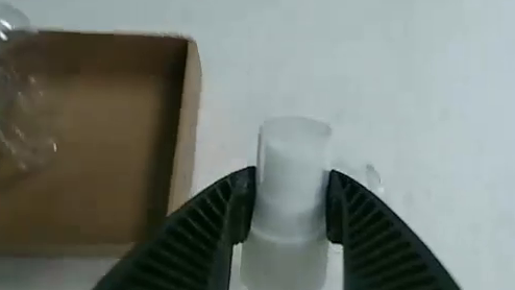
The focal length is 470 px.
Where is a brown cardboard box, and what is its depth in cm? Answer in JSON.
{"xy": [122, 93], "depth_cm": 40.3}
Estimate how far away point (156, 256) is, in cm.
9.7
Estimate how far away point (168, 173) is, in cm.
37.1
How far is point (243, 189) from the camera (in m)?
0.126
